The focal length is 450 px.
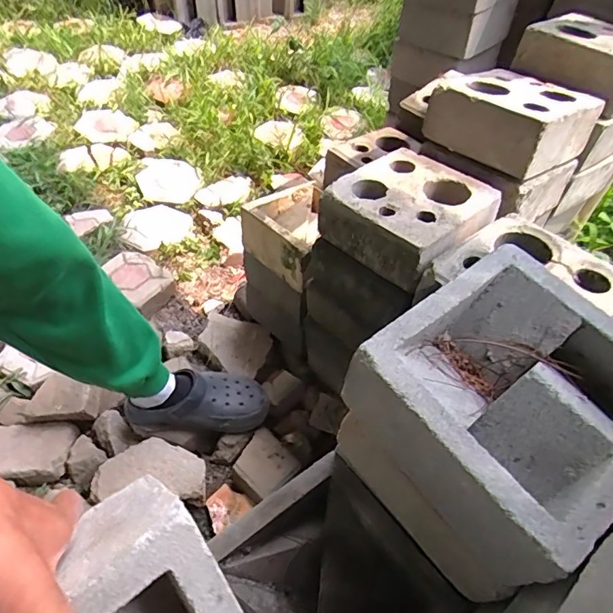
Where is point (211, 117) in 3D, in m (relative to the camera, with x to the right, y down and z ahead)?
(-0.334, -0.662, 1.580)

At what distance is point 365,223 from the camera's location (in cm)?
63.0

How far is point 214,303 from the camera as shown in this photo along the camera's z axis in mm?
1161

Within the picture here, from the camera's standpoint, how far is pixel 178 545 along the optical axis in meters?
0.24

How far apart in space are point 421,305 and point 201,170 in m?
1.25

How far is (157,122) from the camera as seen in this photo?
1619mm

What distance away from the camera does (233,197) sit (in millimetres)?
1405

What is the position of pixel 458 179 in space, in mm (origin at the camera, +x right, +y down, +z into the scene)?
(237, -197, 703)

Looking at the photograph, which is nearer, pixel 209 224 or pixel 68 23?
pixel 209 224

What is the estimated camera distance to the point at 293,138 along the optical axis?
1.67 metres

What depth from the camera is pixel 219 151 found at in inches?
58.94

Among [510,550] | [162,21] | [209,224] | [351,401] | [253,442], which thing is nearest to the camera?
[510,550]

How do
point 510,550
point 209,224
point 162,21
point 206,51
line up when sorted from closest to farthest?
point 510,550
point 209,224
point 206,51
point 162,21

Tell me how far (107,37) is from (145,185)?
3.405 ft

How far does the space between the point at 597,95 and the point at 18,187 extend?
2.765 ft

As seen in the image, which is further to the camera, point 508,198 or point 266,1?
point 266,1

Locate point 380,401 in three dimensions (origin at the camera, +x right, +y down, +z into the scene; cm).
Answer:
(5.9, 7.5, 35.7)

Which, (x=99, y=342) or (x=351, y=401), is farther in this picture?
(x=99, y=342)

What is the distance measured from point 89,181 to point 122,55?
2.613 ft

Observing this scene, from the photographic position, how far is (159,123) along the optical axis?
5.319ft

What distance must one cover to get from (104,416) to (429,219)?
74.6 centimetres

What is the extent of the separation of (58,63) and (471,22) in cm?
165.7

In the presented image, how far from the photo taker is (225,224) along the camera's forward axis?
1.34m
